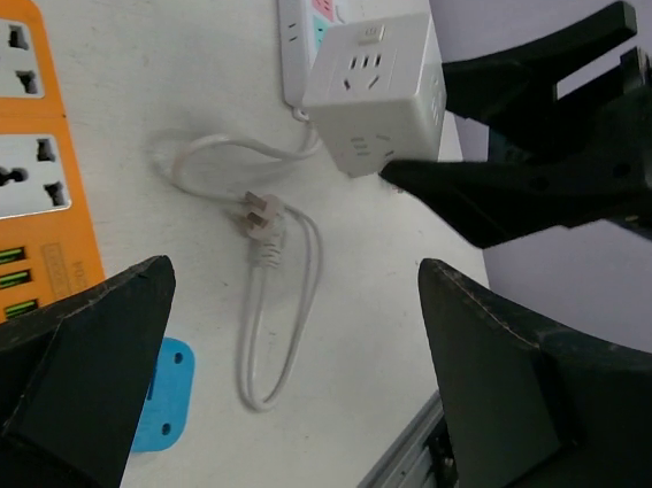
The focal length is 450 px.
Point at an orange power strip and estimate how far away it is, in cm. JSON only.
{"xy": [25, 253], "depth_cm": 18.1}
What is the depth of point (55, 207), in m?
0.193
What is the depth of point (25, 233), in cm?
18.2
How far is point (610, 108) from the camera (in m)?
0.219
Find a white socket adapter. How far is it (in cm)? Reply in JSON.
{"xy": [376, 94], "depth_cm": 21.3}
